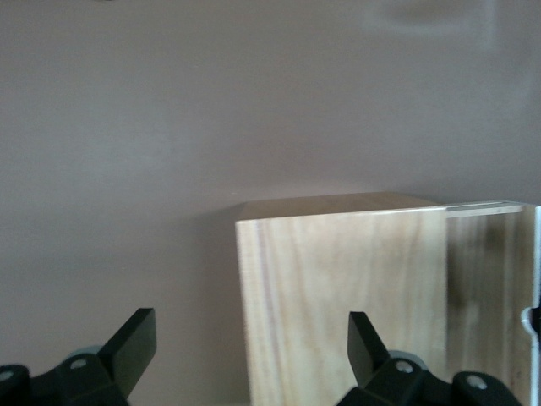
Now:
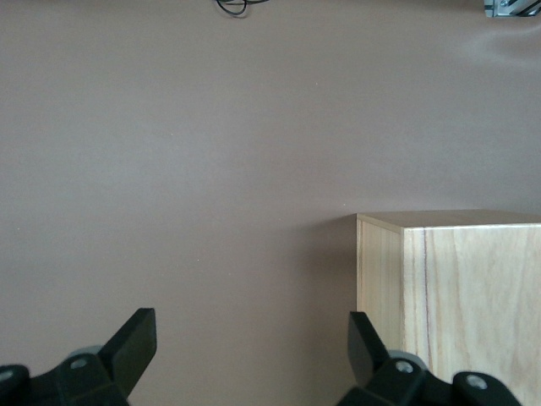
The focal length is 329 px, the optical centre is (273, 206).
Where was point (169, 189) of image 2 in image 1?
[55, 186]
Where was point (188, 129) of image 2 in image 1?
[68, 123]
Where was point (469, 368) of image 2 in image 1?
[320, 363]
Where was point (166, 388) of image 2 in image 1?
hidden
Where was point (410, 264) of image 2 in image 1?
[246, 259]
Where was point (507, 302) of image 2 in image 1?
[356, 295]
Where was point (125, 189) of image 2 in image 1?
[11, 188]
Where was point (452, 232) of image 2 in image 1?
[291, 223]
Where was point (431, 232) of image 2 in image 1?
[268, 224]
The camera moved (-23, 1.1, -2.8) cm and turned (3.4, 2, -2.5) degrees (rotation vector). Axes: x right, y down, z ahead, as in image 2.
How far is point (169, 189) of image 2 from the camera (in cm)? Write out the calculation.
Same point in image 1: (55, 186)
Lens distortion: small
Without the rotation = (55, 186) rotated by (-3.4, -2, 2.5) degrees = (39, 195)
Shift in x = 39 − 169 = -130 px
Pixels from centre = 39 − 273 = -234 px
Depth = (focal length × move right − pixels from centre × move ahead) ÷ shift = (329 × (-23) − (-234) × (-2.8)) ÷ (-130) = (-7567 − 655.2) ÷ (-130) = -8222.2 ÷ (-130) = 63.2 cm
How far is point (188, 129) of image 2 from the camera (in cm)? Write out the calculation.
Same point in image 1: (68, 123)
Lens distortion: small
Without the rotation = (68, 123) rotated by (-3.4, -2, 2.5) degrees = (58, 133)
Shift in x = 58 − 188 = -130 px
Pixels from centre = 58 − 273 = -215 px
Depth = (focal length × move right − pixels from centre × move ahead) ÷ shift = (329 × (-23) − (-215) × (-2.8)) ÷ (-130) = (-7567 − 602) ÷ (-130) = -8169 ÷ (-130) = 62.8 cm
